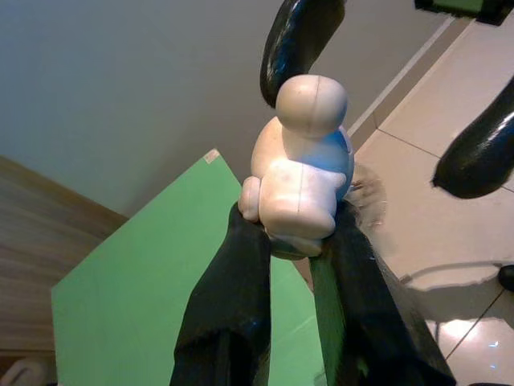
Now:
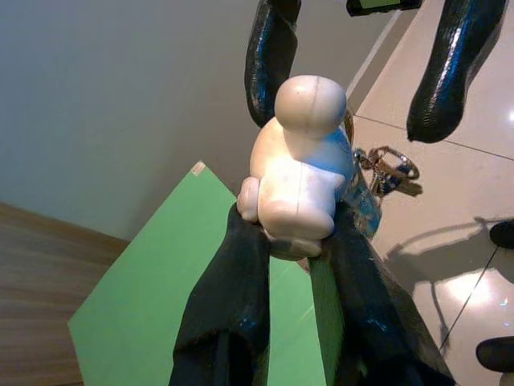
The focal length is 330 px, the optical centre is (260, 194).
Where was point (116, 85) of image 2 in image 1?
[142, 55]
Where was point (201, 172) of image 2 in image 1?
[213, 160]
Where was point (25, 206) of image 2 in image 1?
[26, 164]
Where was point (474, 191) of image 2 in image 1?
[488, 228]
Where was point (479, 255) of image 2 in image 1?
[483, 294]
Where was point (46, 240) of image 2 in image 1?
[42, 203]
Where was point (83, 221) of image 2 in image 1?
[83, 190]
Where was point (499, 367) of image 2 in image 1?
out of view
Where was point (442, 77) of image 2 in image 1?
moved
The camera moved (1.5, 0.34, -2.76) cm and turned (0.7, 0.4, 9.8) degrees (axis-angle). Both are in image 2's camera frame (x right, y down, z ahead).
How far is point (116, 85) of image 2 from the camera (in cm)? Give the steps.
Match in image 1: (142, 55)
Lens distortion: small
Without the rotation = (142, 55) rotated by (-0.7, -0.4, -9.8) degrees = (118, 82)
Parallax in y = 82 - 85 = -3 px, too small to triangulate
Estimated depth: about 50.7 cm
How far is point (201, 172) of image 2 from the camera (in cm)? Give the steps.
Match in image 1: (213, 160)
Lens distortion: small
Without the rotation = (213, 160) rotated by (-0.7, -0.4, -9.8) degrees = (206, 173)
Parallax in x = 206 - 201 = 5 px, too small to triangulate
Estimated depth: about 59.0 cm
